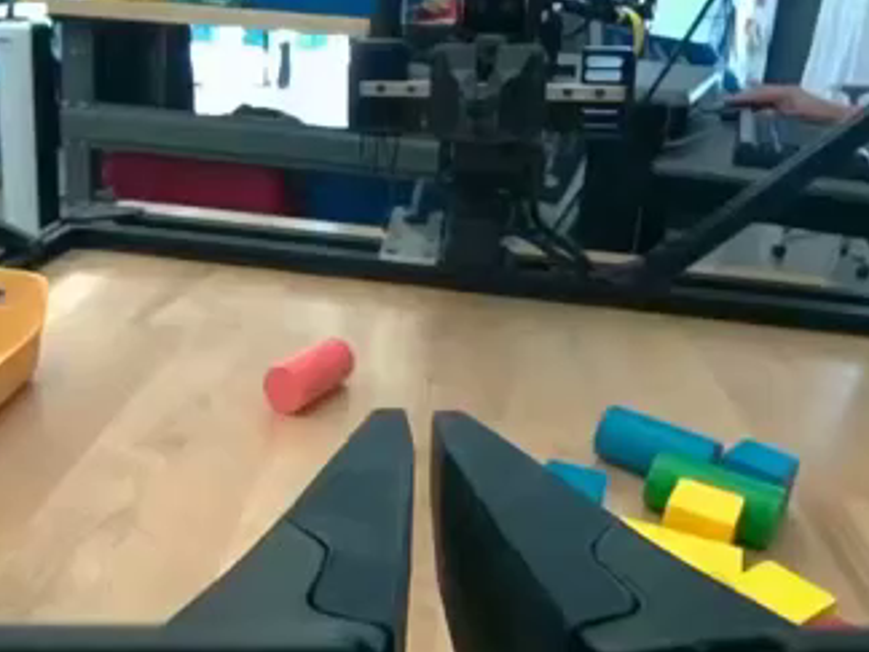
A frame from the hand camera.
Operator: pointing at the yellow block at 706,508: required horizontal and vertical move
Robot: Right: 15.7 centimetres, down: 16.1 centimetres.
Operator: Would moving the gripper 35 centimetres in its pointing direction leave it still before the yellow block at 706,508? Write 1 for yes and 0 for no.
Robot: 0
